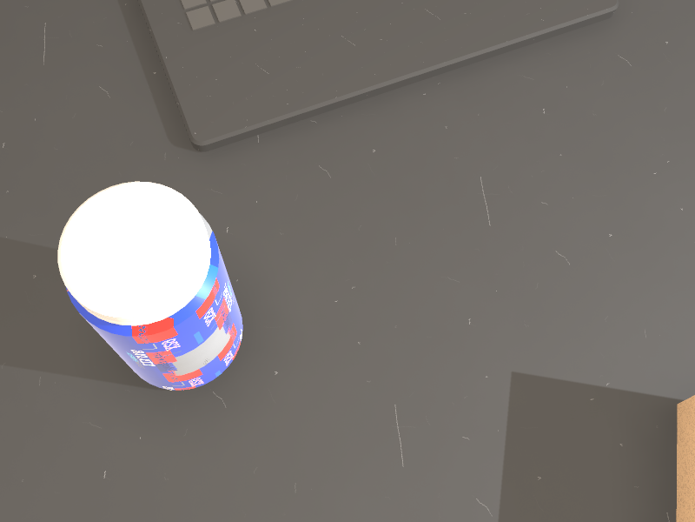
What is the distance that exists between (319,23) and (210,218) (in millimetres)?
160

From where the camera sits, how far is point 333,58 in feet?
1.751

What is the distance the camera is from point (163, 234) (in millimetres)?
349

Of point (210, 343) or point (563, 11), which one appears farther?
point (563, 11)

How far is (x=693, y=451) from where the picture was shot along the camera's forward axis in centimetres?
42.8

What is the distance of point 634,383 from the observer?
1.526ft

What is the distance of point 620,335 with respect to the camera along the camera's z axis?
47.6 centimetres

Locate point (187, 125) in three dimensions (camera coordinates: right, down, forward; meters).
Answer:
(-0.105, -0.088, 0.512)

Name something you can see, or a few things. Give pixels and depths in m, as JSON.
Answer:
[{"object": "jar", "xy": [152, 284], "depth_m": 0.340}]

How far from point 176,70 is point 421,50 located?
16.7 cm

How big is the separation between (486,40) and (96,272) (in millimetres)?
327

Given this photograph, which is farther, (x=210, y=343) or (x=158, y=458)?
(x=158, y=458)

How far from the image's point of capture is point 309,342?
18.52 inches

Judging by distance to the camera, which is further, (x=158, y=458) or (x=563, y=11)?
(x=563, y=11)

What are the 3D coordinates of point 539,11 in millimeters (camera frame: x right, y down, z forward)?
(136, -175, 552)

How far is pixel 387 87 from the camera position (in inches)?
20.91

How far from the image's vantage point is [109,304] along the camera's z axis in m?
0.336

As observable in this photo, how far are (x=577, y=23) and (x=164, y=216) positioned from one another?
1.142 ft
